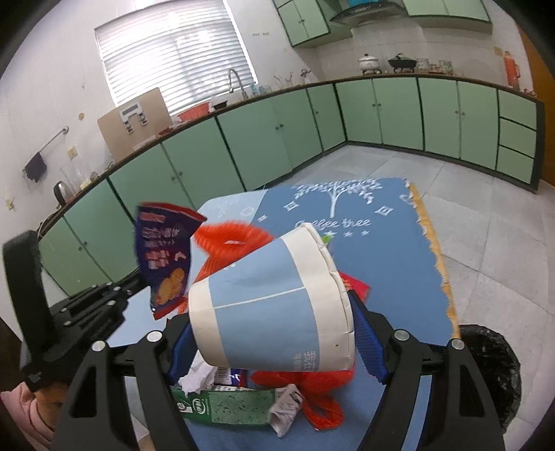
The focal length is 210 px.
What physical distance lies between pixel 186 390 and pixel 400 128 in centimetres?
220.0

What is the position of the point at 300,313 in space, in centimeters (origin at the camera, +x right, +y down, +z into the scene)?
(1.0, 3.4, 8.9)

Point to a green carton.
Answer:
(225, 406)

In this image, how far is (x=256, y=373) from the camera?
0.551ft

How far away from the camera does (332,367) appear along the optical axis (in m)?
0.090

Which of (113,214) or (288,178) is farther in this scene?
(288,178)

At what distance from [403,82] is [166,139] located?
194.0 centimetres

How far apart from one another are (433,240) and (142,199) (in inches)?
60.17

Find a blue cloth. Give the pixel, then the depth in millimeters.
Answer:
(381, 243), 287 millimeters

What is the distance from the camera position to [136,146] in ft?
4.010

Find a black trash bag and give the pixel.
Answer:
(492, 367)

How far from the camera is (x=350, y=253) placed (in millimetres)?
291

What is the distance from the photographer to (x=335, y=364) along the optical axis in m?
0.088

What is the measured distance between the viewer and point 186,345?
0.250ft

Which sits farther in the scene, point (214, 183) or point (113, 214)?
point (214, 183)

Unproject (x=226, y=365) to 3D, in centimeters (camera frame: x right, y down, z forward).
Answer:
(-2.6, 6.5, 9.0)

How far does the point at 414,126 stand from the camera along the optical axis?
56.16 inches

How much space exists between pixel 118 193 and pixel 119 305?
54.78 inches

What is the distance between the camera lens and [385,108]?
154.8cm
